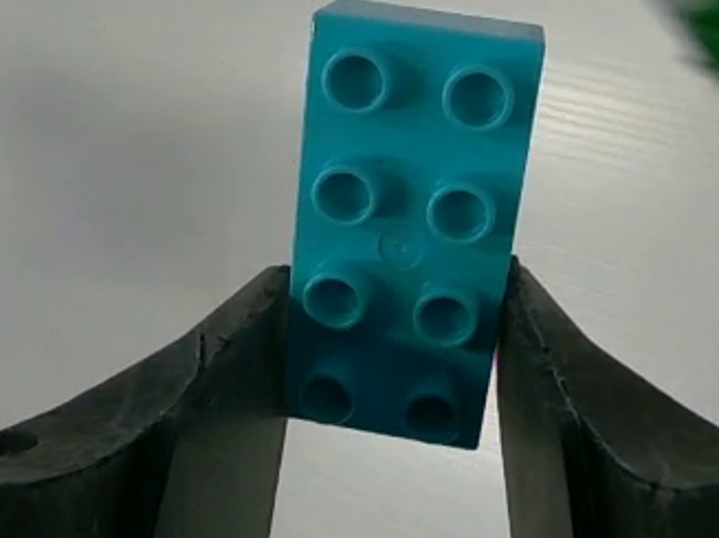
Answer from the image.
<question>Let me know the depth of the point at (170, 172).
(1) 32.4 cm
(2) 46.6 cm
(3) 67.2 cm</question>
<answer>(2)</answer>
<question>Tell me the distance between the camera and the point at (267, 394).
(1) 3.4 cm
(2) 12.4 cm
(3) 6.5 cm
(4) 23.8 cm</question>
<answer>(2)</answer>
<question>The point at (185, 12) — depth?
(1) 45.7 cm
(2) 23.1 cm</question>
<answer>(1)</answer>
